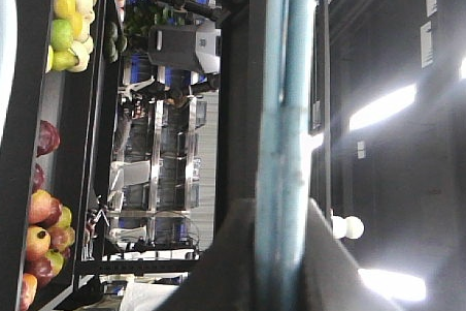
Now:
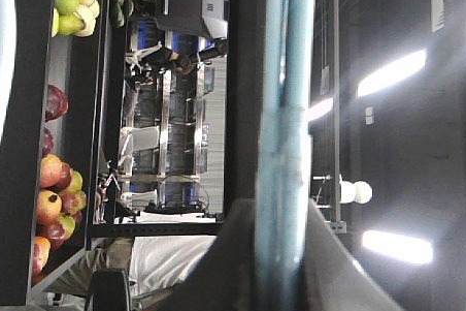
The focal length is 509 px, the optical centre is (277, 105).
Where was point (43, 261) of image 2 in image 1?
[30, 299]
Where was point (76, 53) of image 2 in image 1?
[69, 89]
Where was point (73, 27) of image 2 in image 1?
[67, 63]
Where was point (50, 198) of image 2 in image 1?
[38, 234]
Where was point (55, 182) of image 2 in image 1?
[44, 218]
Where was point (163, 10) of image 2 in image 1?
[156, 45]
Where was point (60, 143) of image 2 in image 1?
[50, 179]
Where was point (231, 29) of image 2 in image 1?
[223, 64]
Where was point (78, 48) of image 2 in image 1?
[71, 84]
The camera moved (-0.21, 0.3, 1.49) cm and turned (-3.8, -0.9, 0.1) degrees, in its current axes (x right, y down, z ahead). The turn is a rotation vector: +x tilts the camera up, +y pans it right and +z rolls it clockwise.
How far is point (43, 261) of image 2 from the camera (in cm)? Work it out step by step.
Same point in image 1: (30, 299)
Lens distortion: small
Without the rotation = (30, 299) rotated by (3.8, 0.9, -0.1) degrees = (46, 260)
Disparity in x = 46 - 43 = 3 px, too small to triangulate
Depth ≈ 103.5 cm
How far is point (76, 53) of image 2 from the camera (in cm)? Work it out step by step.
Same point in image 1: (69, 89)
Lens distortion: small
Without the rotation = (69, 89) rotated by (3.8, 0.9, -0.1) degrees = (77, 56)
Disparity in y = 56 - 53 = 3 px, too small to triangulate
Depth ≈ 153.5 cm
